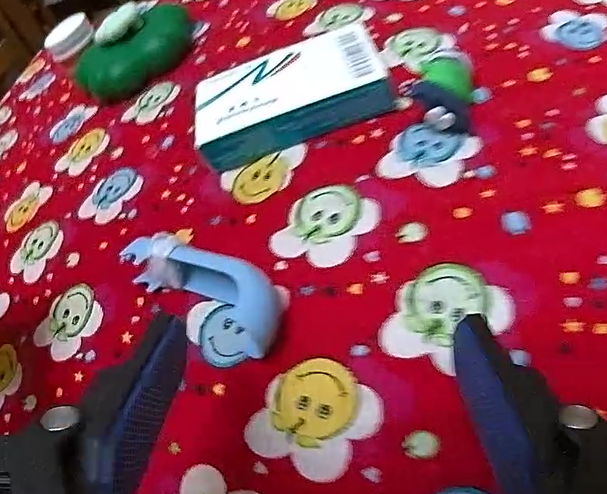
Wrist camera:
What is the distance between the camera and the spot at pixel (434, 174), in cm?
17.6 centimetres

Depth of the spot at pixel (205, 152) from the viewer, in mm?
206 millimetres

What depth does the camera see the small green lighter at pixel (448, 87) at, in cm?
18.1 centimetres

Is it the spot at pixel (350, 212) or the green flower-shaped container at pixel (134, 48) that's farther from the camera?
the green flower-shaped container at pixel (134, 48)

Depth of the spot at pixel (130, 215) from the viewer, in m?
0.224 metres

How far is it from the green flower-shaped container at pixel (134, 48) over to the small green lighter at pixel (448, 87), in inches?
8.3 inches

